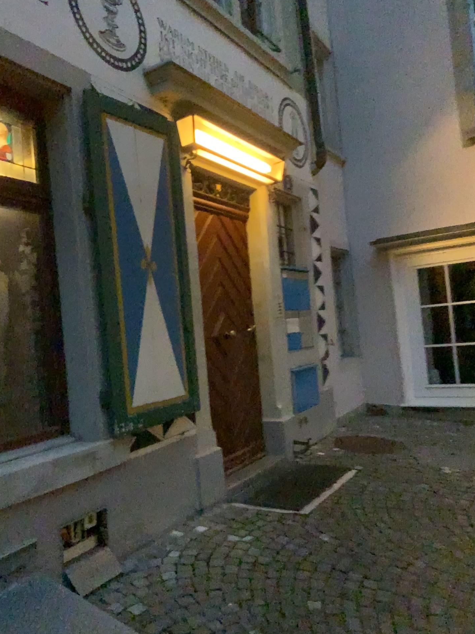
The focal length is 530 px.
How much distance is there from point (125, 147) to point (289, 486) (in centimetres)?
262

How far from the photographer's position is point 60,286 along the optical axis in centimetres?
295

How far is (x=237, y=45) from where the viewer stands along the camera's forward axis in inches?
182

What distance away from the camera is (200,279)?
4039 mm

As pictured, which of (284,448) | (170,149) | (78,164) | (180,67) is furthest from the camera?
(284,448)

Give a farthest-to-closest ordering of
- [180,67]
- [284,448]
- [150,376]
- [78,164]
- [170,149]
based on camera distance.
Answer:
[284,448]
[180,67]
[170,149]
[150,376]
[78,164]

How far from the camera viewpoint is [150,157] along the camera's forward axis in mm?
3248

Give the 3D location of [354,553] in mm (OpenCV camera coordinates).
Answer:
(636, 1283, 2896)

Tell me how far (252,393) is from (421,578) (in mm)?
2261

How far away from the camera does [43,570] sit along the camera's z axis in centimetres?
244

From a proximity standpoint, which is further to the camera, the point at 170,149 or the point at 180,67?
the point at 180,67

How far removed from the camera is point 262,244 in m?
4.83

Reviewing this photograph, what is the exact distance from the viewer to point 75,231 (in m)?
2.92

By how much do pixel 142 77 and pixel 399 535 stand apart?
319 cm

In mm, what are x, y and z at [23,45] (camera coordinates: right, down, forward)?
(-1053, -1337, 2584)

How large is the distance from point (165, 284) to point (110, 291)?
0.45 meters

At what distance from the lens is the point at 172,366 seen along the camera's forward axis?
3.31 metres

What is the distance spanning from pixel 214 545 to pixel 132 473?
2.04ft

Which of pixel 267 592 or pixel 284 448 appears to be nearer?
pixel 267 592

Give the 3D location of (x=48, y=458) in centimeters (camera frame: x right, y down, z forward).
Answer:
(-90, 68, 253)

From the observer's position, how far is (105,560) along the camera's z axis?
279 cm

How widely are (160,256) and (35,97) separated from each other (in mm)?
1107

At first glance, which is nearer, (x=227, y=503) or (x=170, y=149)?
(x=170, y=149)
